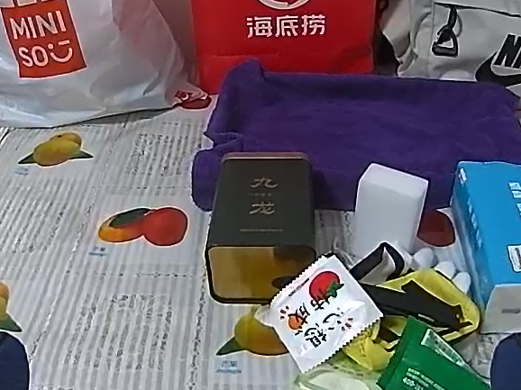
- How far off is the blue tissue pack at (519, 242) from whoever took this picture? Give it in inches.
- Roughly 15.3 inches from the viewpoint.
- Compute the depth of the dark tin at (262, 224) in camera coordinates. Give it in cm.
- Depth: 40.8 centimetres.
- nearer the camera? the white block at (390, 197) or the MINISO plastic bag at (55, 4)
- The white block, I think.
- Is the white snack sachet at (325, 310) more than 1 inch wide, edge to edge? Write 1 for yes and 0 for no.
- 1
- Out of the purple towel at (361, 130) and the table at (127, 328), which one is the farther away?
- The purple towel is further.
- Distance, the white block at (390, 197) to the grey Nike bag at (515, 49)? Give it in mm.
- Just about 355 millimetres.
